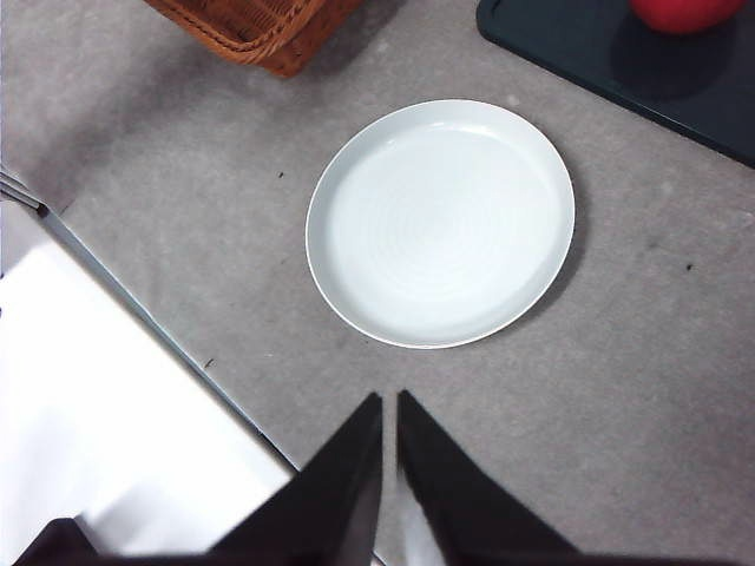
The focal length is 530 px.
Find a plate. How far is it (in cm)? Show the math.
Location: (440, 222)
Edges: (306, 224), (573, 224)
Apparent span = 573 − 306 = 267 px
Real span ≈ 18.4 cm
Distance from the camera = focal length × real span ÷ apparent span = 530 × 18.4 ÷ 267 = 36.5 cm
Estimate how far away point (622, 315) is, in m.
0.325
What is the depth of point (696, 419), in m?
0.298
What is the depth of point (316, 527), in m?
0.071
